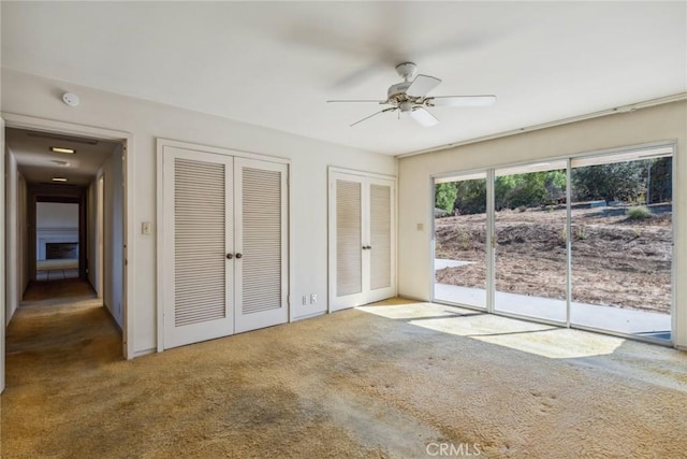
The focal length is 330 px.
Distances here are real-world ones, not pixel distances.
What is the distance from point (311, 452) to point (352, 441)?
254 millimetres

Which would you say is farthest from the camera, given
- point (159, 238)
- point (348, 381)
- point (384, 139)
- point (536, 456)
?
point (384, 139)

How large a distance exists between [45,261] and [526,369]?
15.3m

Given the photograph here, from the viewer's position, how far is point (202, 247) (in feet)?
11.9

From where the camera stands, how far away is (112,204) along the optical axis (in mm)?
4547

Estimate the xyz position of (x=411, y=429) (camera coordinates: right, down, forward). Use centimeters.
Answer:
(43, 126, 209)

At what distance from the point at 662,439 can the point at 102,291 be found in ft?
22.6

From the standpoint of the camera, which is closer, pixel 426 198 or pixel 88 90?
pixel 88 90

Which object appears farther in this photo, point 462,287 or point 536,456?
point 462,287

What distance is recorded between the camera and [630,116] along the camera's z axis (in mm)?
3627

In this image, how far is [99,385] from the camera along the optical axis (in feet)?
8.70

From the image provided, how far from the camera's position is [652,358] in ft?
10.4

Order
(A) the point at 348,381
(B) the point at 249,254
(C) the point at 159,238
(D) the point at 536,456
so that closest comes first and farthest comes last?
(D) the point at 536,456, (A) the point at 348,381, (C) the point at 159,238, (B) the point at 249,254

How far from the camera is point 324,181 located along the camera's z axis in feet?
15.8

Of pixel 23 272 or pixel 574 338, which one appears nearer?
pixel 574 338

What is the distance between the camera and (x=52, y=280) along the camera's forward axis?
7875 mm

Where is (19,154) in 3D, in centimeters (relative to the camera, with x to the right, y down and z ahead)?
(-467, -108, 477)

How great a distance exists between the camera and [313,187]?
4668 millimetres

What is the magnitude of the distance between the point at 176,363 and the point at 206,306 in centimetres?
72

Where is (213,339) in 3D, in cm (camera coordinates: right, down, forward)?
(-146, 122, 369)

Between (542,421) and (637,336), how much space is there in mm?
2466

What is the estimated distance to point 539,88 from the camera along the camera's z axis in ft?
10.1

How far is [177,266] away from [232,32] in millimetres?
2329
